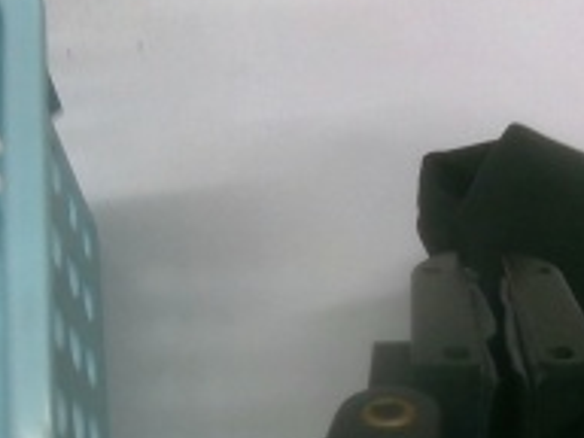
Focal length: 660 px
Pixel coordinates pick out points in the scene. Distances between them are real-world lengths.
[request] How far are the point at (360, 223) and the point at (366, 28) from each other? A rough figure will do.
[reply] 72 mm
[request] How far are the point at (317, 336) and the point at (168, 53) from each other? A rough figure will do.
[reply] 99 mm
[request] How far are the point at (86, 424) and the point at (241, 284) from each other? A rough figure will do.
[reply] 60 mm
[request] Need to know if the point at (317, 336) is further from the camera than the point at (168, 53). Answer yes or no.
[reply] no
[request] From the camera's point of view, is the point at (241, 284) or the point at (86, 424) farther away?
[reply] the point at (241, 284)
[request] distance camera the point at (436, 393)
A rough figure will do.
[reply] 77 mm
